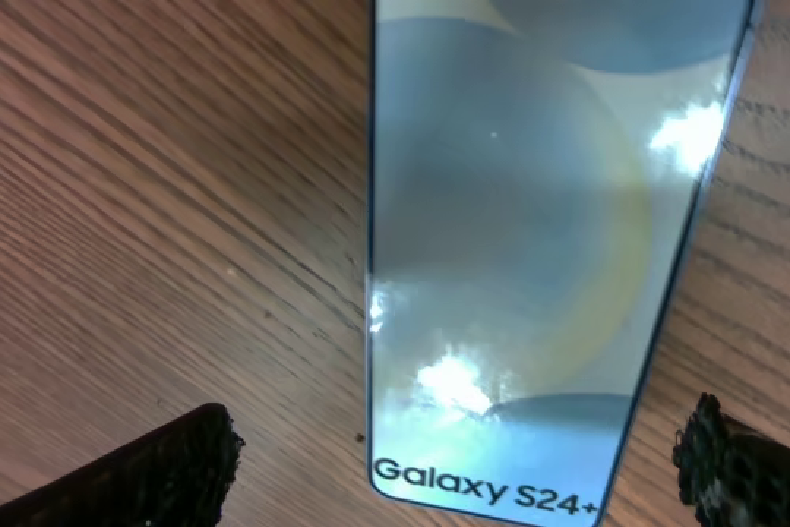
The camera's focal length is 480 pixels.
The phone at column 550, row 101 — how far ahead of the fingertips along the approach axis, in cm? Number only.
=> 3.4
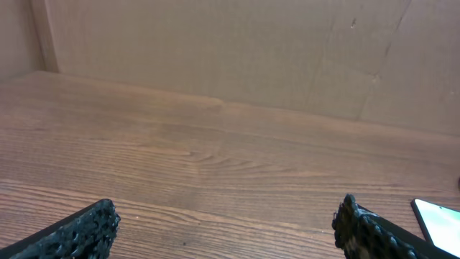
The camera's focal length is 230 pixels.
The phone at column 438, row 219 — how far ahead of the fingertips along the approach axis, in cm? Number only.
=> 17.4
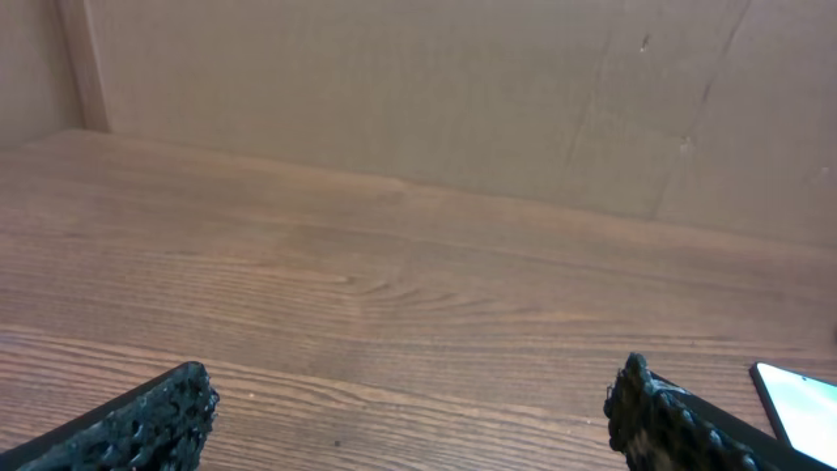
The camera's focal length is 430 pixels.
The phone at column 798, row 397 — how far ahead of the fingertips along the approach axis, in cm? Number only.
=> 17.5
